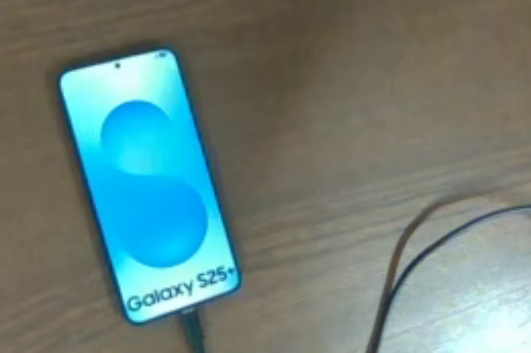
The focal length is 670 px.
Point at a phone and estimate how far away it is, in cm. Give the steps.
Position in the image: (162, 229)
Edges: (112, 59), (186, 307)
Span in pixels = sqrt((186 - 112)^2 + (307 - 59)^2) = 259 px
True span ≈ 15.7 cm
Depth = focal length * true span / span in pixels = 670 * 15.7 / 259 = 40.6 cm
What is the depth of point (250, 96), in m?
0.43
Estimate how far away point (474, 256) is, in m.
0.48
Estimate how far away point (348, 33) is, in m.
0.46
